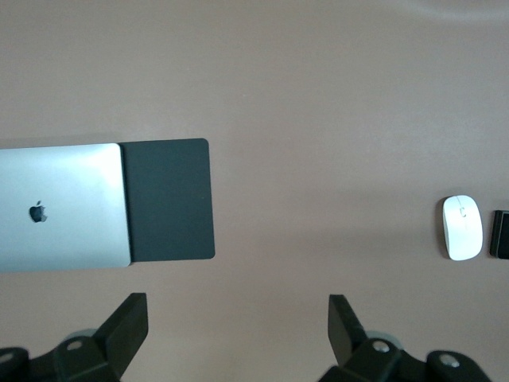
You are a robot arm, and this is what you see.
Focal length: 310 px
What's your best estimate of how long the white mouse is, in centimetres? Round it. 11 centimeters
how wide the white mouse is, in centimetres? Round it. 6 centimeters
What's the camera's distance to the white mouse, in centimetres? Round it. 51 centimeters
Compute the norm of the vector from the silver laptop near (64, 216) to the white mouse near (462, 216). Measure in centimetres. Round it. 67 centimeters
